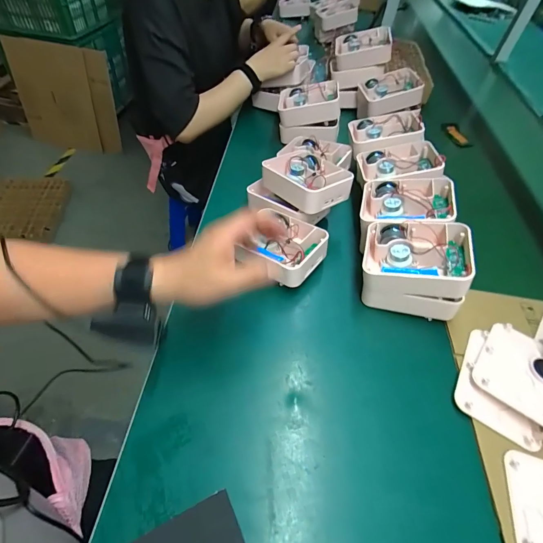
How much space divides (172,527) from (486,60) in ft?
5.616

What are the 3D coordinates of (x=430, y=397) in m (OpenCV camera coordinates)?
(0.192, 0.152, 0.394)

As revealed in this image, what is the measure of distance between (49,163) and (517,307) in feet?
6.839

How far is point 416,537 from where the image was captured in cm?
30.9

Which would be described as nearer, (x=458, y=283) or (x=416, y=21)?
(x=458, y=283)

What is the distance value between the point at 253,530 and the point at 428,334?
31.2 centimetres

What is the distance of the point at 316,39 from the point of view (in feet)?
3.783

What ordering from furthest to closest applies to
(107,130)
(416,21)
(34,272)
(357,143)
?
(416,21) → (107,130) → (357,143) → (34,272)

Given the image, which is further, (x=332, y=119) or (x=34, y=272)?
(x=332, y=119)

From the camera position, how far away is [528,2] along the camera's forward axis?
3.513 ft

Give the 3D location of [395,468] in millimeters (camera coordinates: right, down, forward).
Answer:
(133, 211, 349)

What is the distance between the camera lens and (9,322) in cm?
32.3

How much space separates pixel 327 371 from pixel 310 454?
98 millimetres

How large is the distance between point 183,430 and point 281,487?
0.394 ft

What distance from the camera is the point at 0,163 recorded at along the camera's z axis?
65.09 inches

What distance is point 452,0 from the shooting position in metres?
1.786

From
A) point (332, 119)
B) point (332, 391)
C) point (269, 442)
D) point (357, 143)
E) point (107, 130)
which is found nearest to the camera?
point (269, 442)

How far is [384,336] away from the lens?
1.468ft

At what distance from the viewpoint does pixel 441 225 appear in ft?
1.455

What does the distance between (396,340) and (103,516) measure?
1.256ft

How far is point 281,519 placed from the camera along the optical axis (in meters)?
0.318

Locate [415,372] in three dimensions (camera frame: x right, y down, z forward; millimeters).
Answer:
(184, 129, 415)

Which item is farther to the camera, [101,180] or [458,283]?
[101,180]
